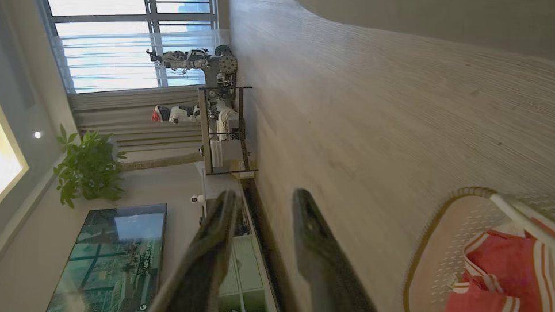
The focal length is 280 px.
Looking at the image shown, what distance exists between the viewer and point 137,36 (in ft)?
10.78

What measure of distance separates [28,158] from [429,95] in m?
4.00

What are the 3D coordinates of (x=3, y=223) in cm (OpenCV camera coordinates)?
(-271.6, 67.7, 263.1)

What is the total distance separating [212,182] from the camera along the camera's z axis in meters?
2.50

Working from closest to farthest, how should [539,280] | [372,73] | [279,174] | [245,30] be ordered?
1. [539,280]
2. [372,73]
3. [279,174]
4. [245,30]

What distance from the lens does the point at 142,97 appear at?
11.340ft

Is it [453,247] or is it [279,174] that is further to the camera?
[279,174]

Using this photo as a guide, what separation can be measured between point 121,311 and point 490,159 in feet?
7.90

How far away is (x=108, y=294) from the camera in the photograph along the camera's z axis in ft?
6.95

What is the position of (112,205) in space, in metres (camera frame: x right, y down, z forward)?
(-1.738, 0.529, 2.916)

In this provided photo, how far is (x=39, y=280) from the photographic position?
2295 mm

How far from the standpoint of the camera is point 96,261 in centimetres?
236.4

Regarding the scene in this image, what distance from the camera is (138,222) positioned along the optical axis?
2.67m

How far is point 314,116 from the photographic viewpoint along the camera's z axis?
3.939 ft

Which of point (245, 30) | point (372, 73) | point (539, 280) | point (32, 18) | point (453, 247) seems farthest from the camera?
point (32, 18)

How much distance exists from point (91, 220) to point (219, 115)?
1716 mm

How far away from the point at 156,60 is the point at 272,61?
196.8 centimetres

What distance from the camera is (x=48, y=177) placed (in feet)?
10.99

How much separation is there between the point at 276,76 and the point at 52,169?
3.39 meters

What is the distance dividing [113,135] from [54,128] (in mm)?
780

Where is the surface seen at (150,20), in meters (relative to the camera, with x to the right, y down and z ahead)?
(-1.506, -1.617, 3.282)

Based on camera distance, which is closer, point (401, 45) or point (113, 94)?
point (401, 45)

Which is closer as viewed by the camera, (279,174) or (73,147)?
(279,174)
